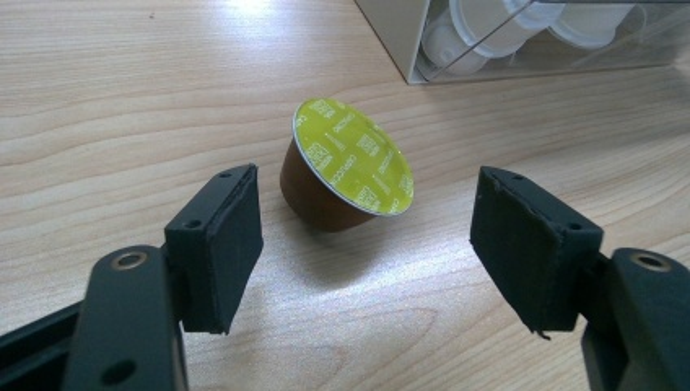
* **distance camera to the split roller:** split roller not found
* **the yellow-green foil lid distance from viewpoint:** 120 mm
